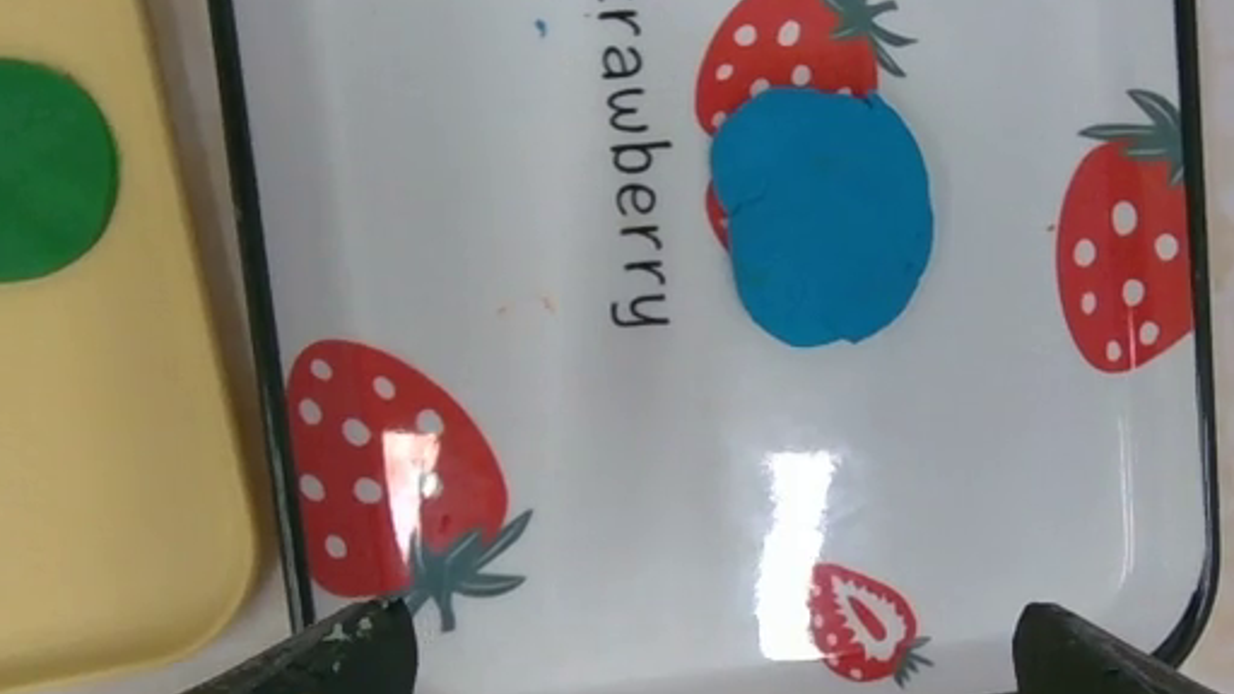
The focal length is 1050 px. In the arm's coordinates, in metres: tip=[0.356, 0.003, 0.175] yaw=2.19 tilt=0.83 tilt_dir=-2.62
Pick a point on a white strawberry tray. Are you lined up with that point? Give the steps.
White strawberry tray: pixel (721, 531)
Spot straight below the gripper: (652, 524)
Error right in the picture ≈ 0.020 m
Error up in the picture ≈ -0.002 m
Picture right, in the arm's axes = (cos(yaw), sin(yaw)) = (cos(2.19), sin(2.19)) = (-0.580, 0.814)
Picture up, in the arm's axes = (-sin(yaw), cos(yaw)) = (-0.814, -0.580)
Move = error right × picture right + error up × picture up = 0.020 × (-0.580, 0.814) + (-0.002) × (-0.814, -0.580) = (-0.010, 0.017) m
New position = tip + move = (0.356, 0.003) + (-0.010, 0.017) = (0.346, 0.020) m
Length of the move = √((-0.010)² + 0.017²) = 0.01972 m
Lined up (within 0.02 m)? 0.01972 < 0.02, so yes
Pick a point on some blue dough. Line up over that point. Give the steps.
Blue dough: pixel (820, 179)
Spot straight below the gripper: (652, 524)
Error right in the picture ≈ 0.046 m
Error up in the picture ≈ 0.100 m
Picture right, in the arm's axes = (cos(yaw), sin(yaw)) = (cos(2.19), sin(2.19)) = (-0.580, 0.814)
Picture up, in the arm's axes = (-sin(yaw), cos(yaw)) = (-0.814, -0.580)
Move = error right × picture right + error up × picture up = 0.046 × (-0.580, 0.814) + 0.100 × (-0.814, -0.580) = (-0.108, -0.021) m
New position = tip + move = (0.356, 0.003) + (-0.108, -0.021) = (0.248, -0.018) m
Length of the move = √((-0.108)² + (-0.021)²) = 0.110 m
Lined up before the move (within 0.02 m)? 0.110 ≥ 0.02, so no
